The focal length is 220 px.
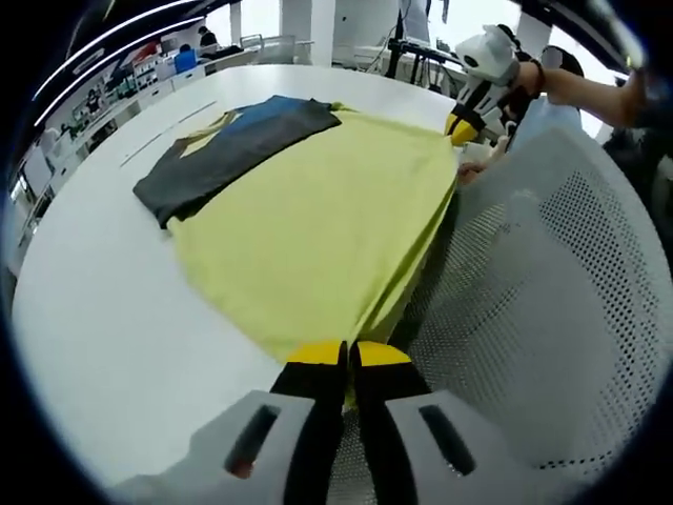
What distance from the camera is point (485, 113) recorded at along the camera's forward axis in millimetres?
215

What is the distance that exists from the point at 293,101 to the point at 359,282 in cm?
35.7

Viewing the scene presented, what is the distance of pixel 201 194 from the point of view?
194 millimetres

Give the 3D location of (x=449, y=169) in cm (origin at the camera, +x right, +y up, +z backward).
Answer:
(11.7, 8.9, -22.2)

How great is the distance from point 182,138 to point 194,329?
326 mm

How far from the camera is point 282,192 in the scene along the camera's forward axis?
7.90 inches

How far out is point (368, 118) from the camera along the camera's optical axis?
304 millimetres

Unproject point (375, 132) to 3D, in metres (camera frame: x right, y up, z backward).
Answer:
(0.042, 0.164, -0.284)

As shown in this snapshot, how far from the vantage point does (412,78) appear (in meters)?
1.364

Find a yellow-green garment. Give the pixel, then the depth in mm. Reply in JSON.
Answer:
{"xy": [315, 221], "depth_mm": 179}

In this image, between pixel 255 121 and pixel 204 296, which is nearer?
pixel 204 296

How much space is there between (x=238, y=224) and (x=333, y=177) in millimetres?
104

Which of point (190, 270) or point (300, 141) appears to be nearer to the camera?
point (190, 270)

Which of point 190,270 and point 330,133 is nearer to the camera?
point 190,270

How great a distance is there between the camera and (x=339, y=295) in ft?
0.461

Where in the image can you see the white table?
[95, 305]

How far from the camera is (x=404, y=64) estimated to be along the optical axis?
4.906 ft

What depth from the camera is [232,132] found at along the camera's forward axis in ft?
0.880

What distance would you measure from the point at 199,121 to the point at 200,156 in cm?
19.5
